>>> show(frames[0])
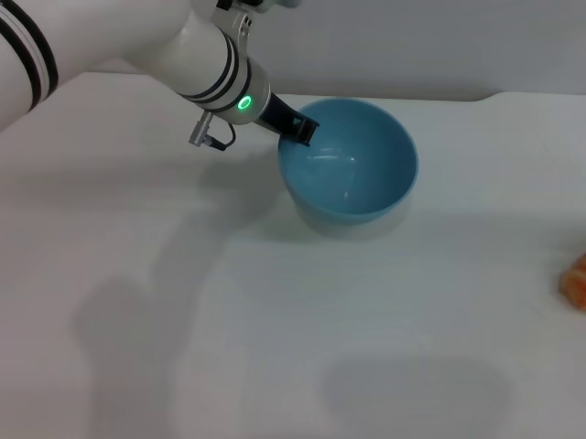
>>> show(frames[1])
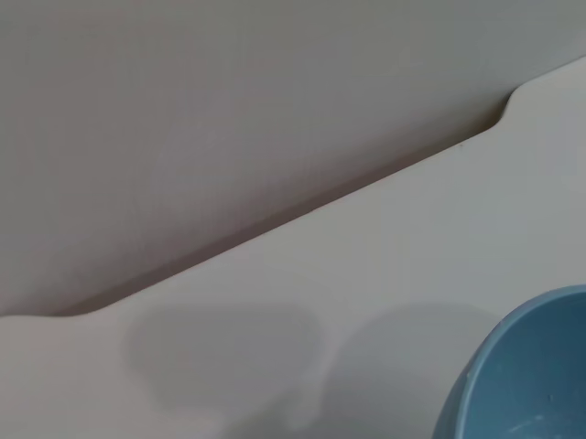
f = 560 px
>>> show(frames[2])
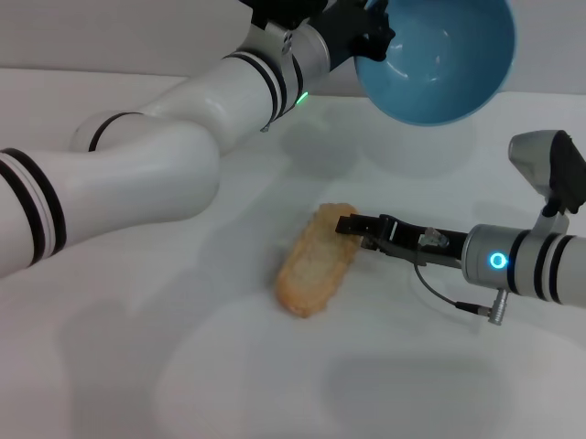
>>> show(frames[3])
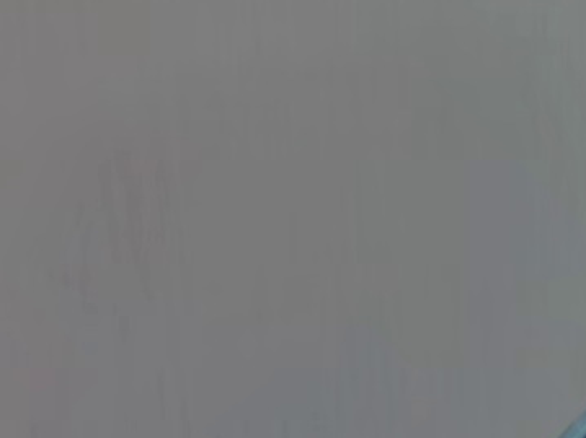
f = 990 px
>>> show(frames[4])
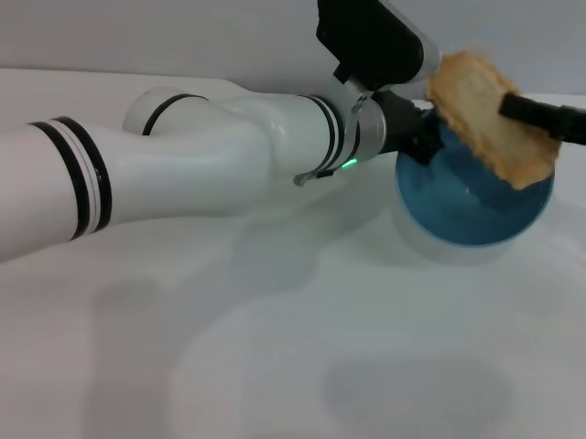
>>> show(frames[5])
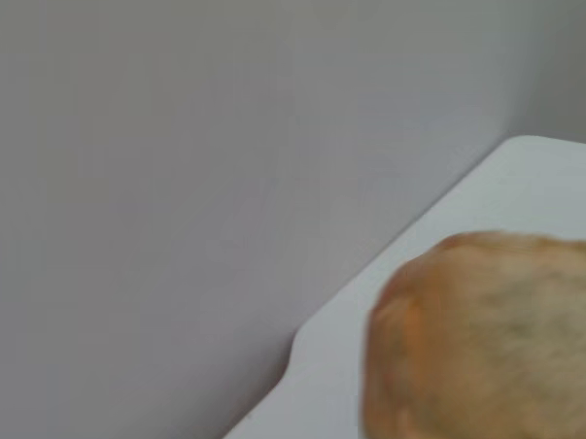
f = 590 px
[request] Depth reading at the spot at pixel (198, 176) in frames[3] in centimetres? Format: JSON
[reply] {"estimate_cm": 28.7}
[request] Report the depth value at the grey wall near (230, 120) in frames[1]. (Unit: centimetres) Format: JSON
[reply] {"estimate_cm": 29.3}
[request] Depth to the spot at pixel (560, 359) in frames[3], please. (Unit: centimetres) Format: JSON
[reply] {"estimate_cm": 39.1}
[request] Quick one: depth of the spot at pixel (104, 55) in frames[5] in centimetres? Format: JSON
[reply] {"estimate_cm": 27.2}
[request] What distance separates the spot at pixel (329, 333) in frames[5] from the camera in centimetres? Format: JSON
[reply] {"estimate_cm": 44.0}
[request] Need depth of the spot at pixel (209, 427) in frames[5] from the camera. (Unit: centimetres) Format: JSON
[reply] {"estimate_cm": 39.7}
